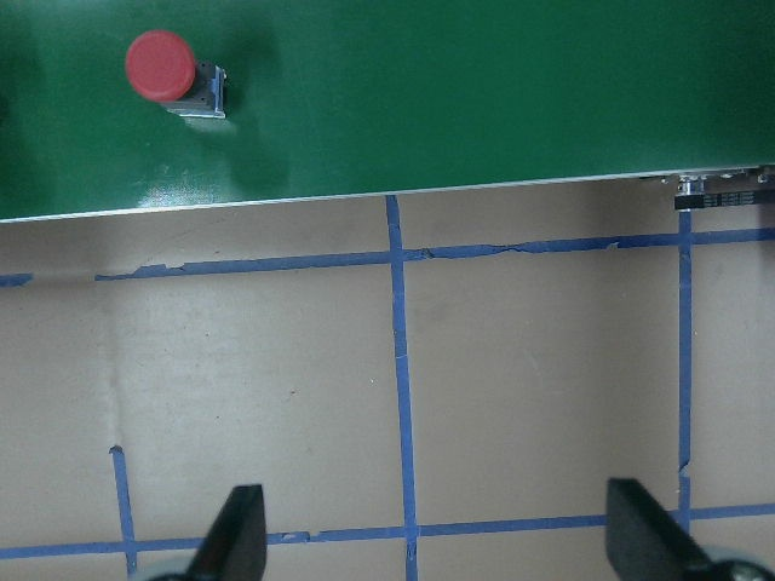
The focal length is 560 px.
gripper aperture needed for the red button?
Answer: 39 mm
